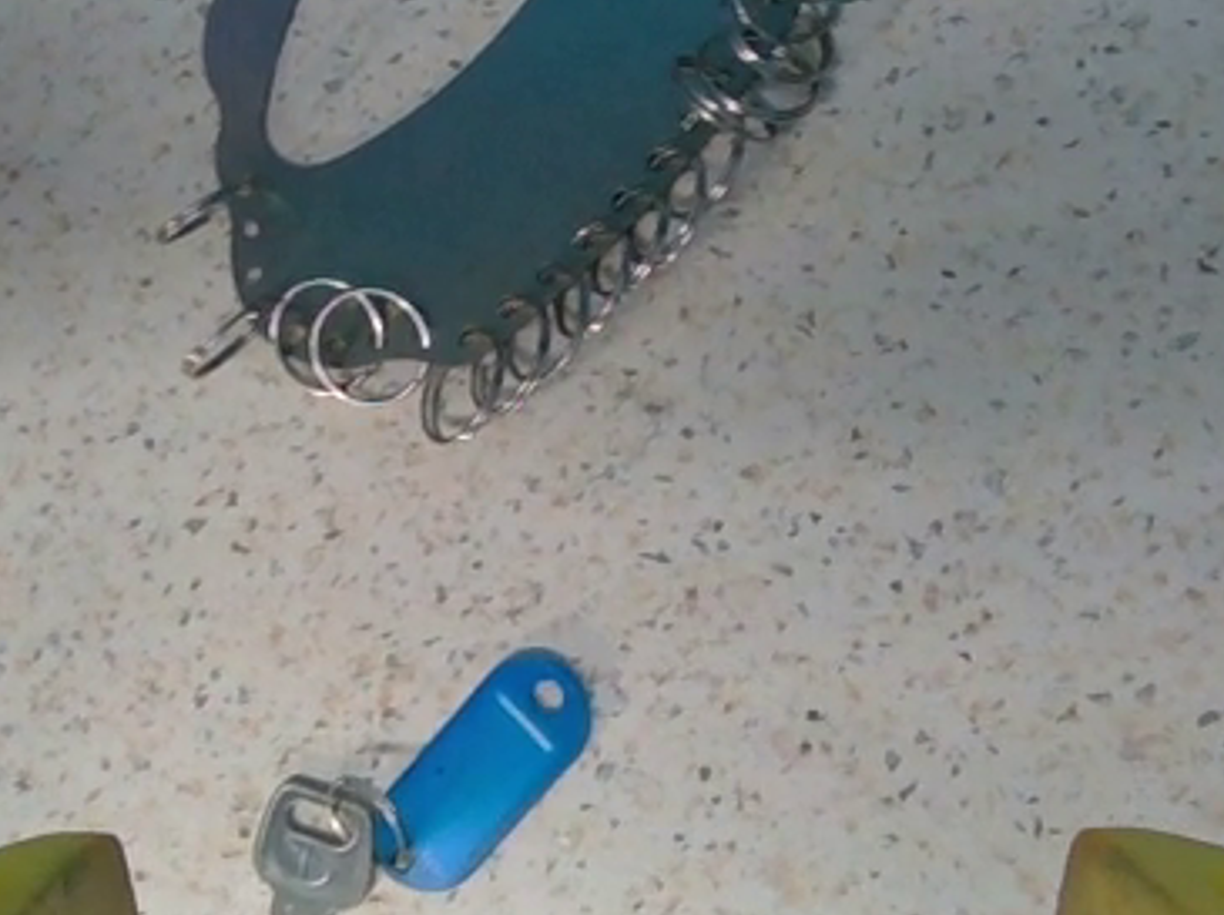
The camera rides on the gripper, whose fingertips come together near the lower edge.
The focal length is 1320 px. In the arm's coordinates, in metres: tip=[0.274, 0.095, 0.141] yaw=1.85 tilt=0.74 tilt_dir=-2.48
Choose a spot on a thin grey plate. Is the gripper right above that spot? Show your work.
Thin grey plate: at (655, 35)
Where the gripper would land: (848, 783)
Error right in the picture ≈ -0.030 m
Error up in the picture ≈ 0.136 m
Picture right, in the arm's axes = (cos(yaw), sin(yaw)) = (cos(1.85), sin(1.85)) = (-0.276, 0.961)
Picture up, in the arm's axes = (-sin(yaw), cos(yaw)) = (-0.961, -0.276)
Move = error right × picture right + error up × picture up = -0.030 × (-0.276, 0.961) + 0.136 × (-0.961, -0.276) = (-0.122, -0.066) m
Target = tip + move = (0.274, 0.095) + (-0.122, -0.066) = (0.152, 0.029) m
Distance to move = √((-0.122)² + (-0.066)²) = 0.139 m
Lined up (within 0.02 m)? 0.139 ≥ 0.02, so no
